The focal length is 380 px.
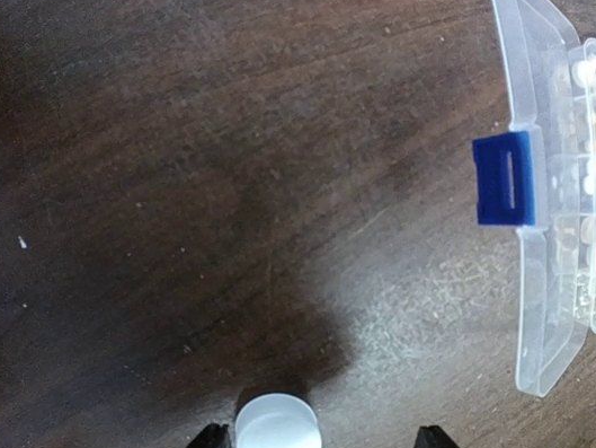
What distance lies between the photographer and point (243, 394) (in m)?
0.118

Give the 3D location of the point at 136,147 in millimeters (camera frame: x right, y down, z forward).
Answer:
(-50, -24, 110)

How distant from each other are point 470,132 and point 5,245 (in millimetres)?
168

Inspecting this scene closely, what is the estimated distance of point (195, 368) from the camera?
0.380 ft

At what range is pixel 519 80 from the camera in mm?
84

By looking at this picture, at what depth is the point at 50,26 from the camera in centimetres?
10.2

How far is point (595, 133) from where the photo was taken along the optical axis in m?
0.129

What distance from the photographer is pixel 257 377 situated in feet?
0.389

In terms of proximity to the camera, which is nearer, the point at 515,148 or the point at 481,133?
the point at 515,148

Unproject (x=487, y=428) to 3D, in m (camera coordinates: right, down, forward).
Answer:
(0.081, 0.087, 0.133)

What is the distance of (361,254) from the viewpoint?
121 mm

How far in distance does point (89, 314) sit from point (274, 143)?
0.082 m

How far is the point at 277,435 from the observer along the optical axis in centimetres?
10.8

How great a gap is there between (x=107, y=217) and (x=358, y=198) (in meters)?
0.080

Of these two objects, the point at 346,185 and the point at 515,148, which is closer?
the point at 515,148

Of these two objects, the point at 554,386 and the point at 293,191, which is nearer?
the point at 293,191

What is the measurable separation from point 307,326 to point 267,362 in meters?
0.018
